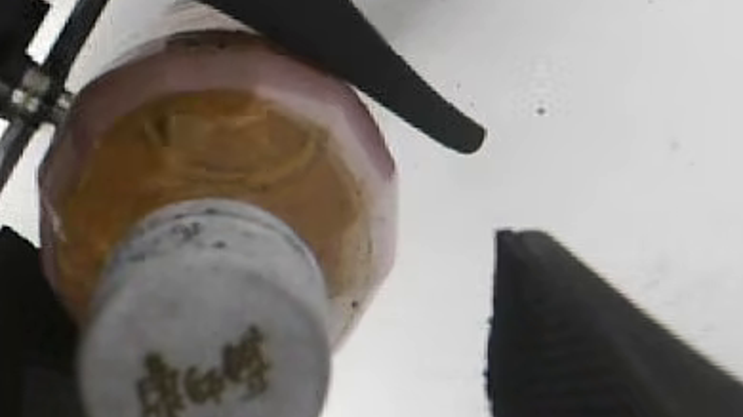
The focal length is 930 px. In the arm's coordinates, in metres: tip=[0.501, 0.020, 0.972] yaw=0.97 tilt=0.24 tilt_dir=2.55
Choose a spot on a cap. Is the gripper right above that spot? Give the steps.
Cap: at (206, 345)
Spot straight below the gripper: (262, 306)
Offset right in the picture ≈ -0.006 m
Offset up in the picture ≈ 0.003 m
Picture right, in the arm's axes = (cos(yaw), sin(yaw)) = (cos(0.97), sin(0.97)) = (0.565, 0.825)
Picture up, in the arm's axes = (-sin(yaw), cos(yaw)) = (-0.825, 0.565)
Move = offset right × picture right + offset up × picture up = -0.006 × (0.565, 0.825) + 0.003 × (-0.825, 0.565) = (-0.006, -0.003) m
Goal = tip + move = (0.501, 0.020) + (-0.006, -0.003) = (0.495, 0.017) m
Distance to move = √((-0.006)² + (-0.003)²) = 0.007 m
Lined up (within 0.02 m)? 0.007 < 0.02, so yes
